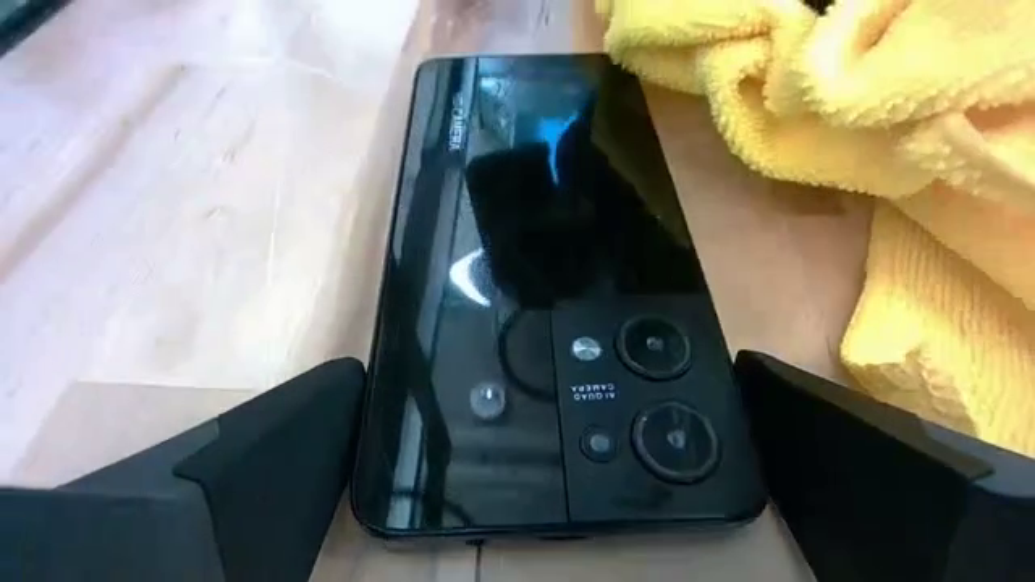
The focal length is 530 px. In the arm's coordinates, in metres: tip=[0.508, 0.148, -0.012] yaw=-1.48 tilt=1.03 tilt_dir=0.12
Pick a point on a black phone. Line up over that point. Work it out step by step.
Black phone: pixel (542, 291)
Spot straight below the gripper: (565, 380)
Gap right in the image ≈ -0.004 m
Gap up in the image ≈ 0.009 m
Image right, in the arm's axes = (cos(yaw), sin(yaw)) = (cos(-1.48), sin(-1.48)) = (0.091, -0.996)
Image up, in the arm's axes = (-sin(yaw), cos(yaw)) = (0.996, 0.091)
Move = gap right × image right + gap up × image up = -0.004 × (0.091, -0.996) + 0.009 × (0.996, 0.091) = (0.009, 0.005) m
Target = tip + move = (0.508, 0.148) + (0.009, 0.005) = (0.517, 0.153) m
Distance to move = √(0.009² + 0.005²) = 0.010 m
Already lined up (within 0.02 m)? 0.010 < 0.02, so yes
